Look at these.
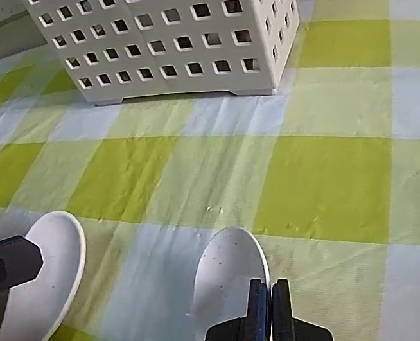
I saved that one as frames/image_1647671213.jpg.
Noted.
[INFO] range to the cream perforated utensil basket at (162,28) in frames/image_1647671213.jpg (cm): 20
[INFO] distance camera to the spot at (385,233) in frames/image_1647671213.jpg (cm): 14
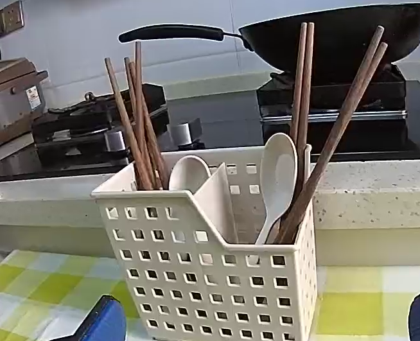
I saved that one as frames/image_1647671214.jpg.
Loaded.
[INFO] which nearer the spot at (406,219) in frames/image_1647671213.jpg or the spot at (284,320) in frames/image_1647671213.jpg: spot at (284,320) in frames/image_1647671213.jpg
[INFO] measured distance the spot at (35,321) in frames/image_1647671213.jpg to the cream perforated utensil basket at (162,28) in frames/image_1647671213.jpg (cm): 16
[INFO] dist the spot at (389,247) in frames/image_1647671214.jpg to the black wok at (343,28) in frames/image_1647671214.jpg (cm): 26
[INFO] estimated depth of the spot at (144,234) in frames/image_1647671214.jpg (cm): 28
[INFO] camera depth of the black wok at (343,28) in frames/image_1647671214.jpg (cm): 44
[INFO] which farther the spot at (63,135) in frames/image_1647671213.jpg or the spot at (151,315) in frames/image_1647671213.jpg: spot at (63,135) in frames/image_1647671213.jpg
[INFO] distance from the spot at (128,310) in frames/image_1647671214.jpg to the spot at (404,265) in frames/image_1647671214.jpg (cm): 28
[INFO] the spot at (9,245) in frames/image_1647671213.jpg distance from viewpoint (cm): 16
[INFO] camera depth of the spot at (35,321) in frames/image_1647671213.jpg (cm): 17
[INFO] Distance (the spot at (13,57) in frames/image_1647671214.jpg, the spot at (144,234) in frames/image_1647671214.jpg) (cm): 117
